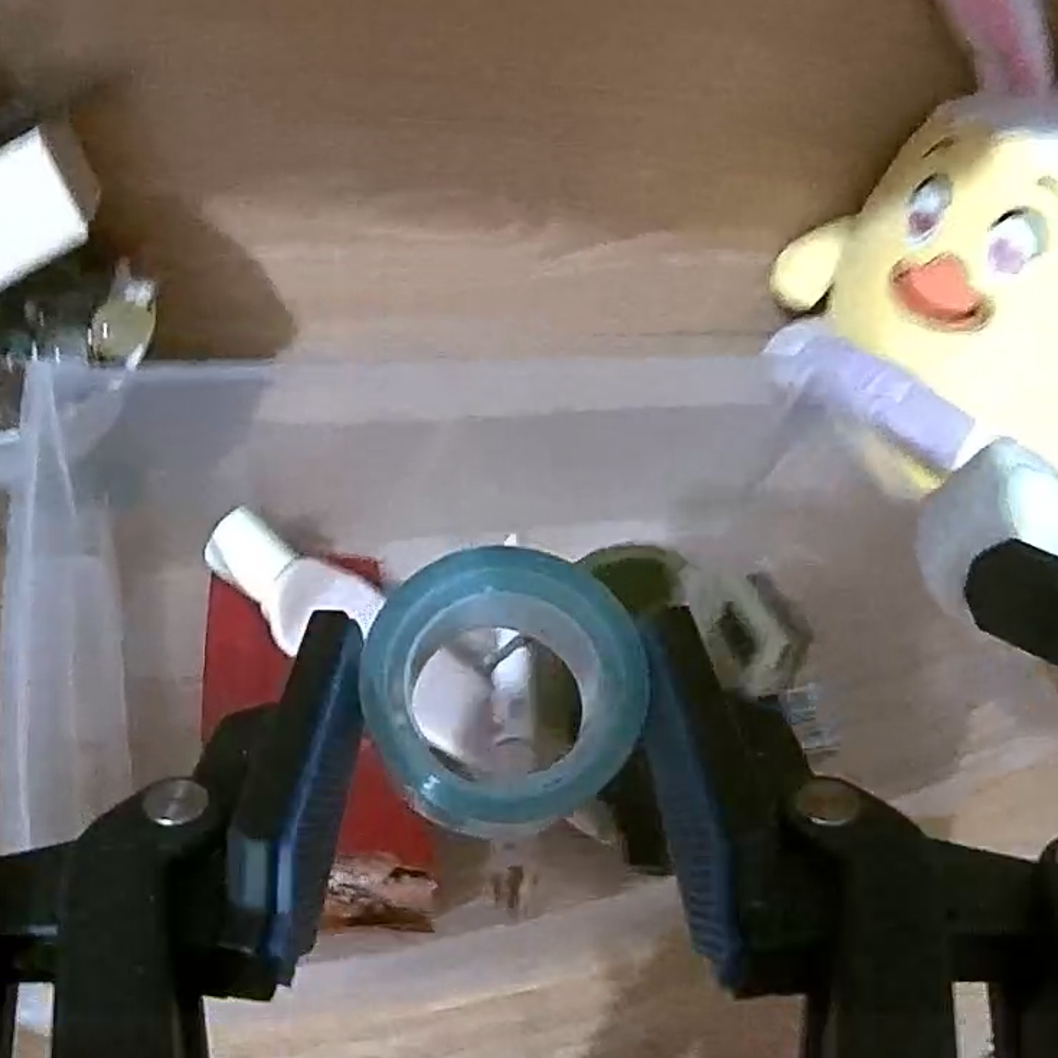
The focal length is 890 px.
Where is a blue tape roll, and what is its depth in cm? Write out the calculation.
Location: (485, 588)
Endpoints: (378, 749), (632, 622)
Apparent size = √((632 - 378)² + (749 - 622)²) = 284 px
Physical size ≈ 3.8 cm
Distance from the camera = focal length × physical size / apparent size = 890 × 3.8 / 284 = 11.9 cm
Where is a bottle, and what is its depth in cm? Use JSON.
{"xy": [244, 557], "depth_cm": 25.0}
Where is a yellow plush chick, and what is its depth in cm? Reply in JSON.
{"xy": [1005, 270], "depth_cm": 29.2}
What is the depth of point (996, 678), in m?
0.223
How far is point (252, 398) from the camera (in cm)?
23.8
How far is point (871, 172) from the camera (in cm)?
39.7
